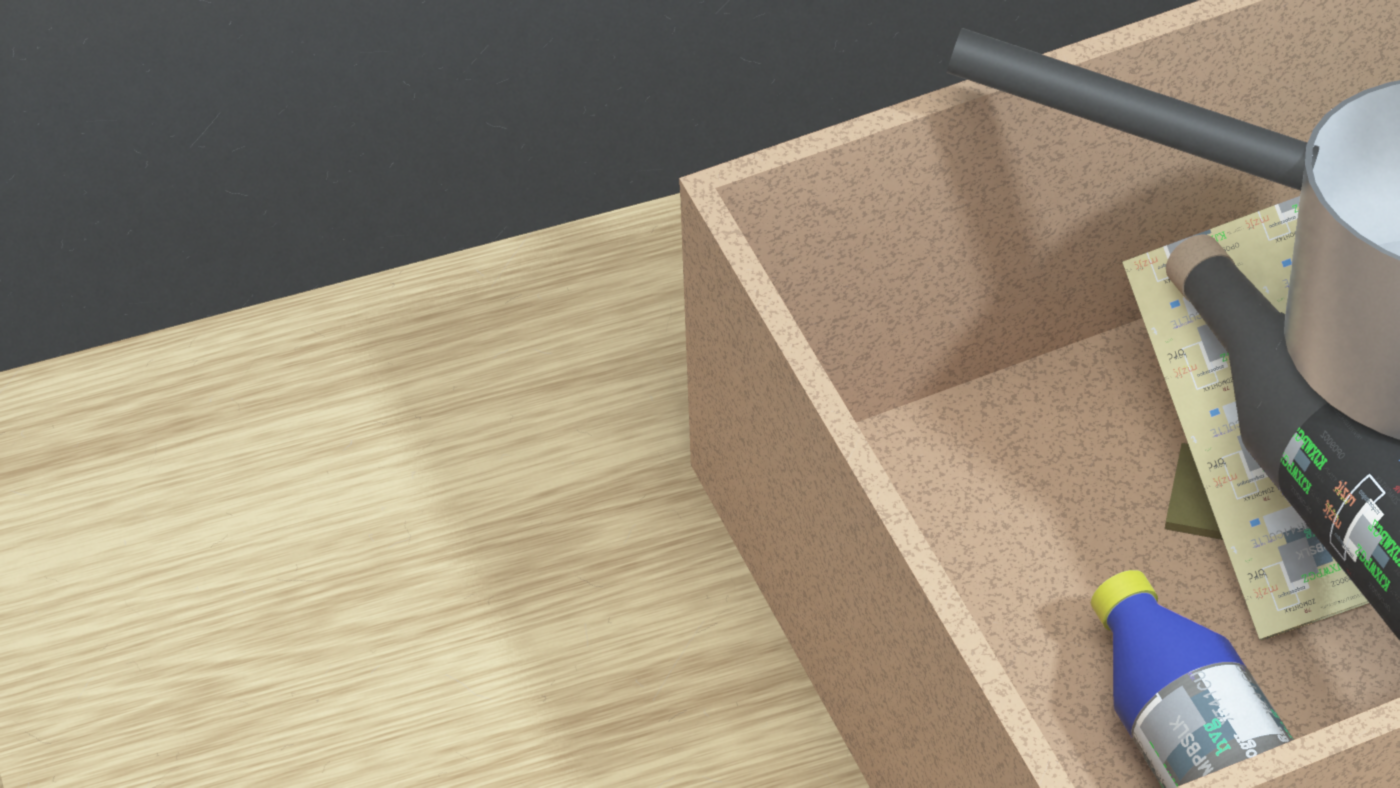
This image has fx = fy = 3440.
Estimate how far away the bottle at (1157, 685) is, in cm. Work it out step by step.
Actual span ≈ 6.3 cm
Edges: (1116, 711), (1229, 641)
Span in pixels = sqrt((1229 - 1116)^2 + (711 - 641)^2) = 133 px
Depth = focal length * actual span / span in pixels = 3440 * 6.3 / 133 = 162.9 cm
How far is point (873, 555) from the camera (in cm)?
150.6
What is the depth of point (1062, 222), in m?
1.730
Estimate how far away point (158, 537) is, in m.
1.751
